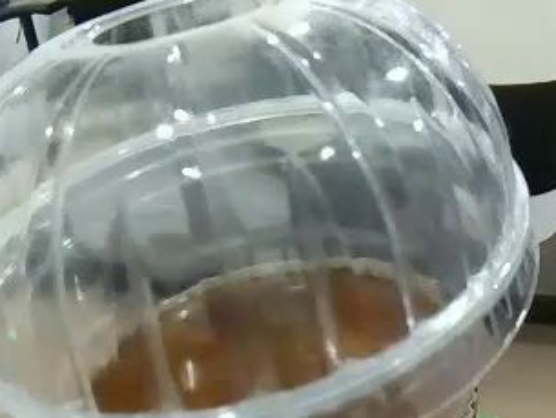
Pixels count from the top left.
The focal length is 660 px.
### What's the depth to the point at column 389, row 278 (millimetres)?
approximately 80 mm

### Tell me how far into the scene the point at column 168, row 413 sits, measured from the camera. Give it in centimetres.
approximately 7.6 cm

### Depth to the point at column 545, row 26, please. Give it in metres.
approximately 0.264 m

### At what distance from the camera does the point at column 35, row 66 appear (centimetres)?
approximately 9.2 cm

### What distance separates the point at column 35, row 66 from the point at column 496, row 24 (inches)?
approximately 8.9 in

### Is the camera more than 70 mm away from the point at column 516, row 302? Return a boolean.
true

